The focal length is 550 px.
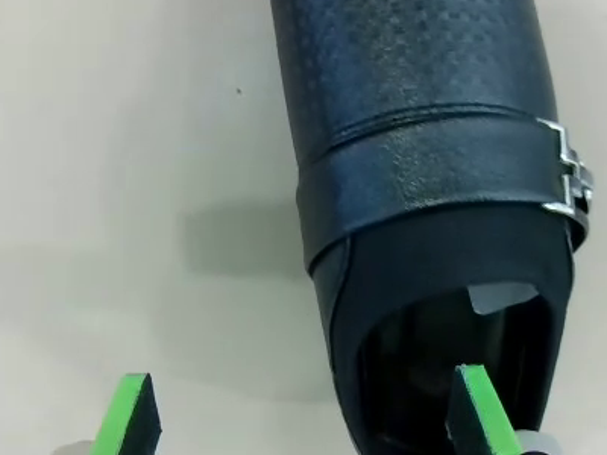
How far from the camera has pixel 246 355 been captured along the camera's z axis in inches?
9.57

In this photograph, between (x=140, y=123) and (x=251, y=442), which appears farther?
(x=251, y=442)

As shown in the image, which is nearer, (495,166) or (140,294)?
(495,166)

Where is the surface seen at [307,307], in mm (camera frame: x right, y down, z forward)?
(2, 34, 232)

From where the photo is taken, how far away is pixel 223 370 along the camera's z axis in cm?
24.7

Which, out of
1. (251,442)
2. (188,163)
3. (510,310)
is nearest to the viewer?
(510,310)

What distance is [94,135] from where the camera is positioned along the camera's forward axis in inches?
8.08

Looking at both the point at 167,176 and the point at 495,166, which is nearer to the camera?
the point at 495,166

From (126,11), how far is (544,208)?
157 mm

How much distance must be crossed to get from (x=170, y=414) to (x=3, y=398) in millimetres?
99

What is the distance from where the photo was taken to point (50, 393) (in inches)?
10.21

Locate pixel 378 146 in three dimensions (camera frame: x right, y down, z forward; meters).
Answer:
(0.017, -0.018, 0.122)

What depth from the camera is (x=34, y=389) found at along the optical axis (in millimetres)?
259

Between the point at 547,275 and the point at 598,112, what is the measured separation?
4.36 inches

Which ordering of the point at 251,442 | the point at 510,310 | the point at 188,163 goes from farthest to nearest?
the point at 251,442, the point at 188,163, the point at 510,310

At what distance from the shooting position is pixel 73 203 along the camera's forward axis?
0.712ft

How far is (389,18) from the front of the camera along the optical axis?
0.123 meters

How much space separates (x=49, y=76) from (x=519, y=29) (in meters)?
0.170

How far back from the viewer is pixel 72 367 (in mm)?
251

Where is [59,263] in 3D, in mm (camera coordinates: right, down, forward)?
(-108, 16, 228)

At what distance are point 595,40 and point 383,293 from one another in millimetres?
143

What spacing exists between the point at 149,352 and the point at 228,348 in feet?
0.125

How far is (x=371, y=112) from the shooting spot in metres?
0.124
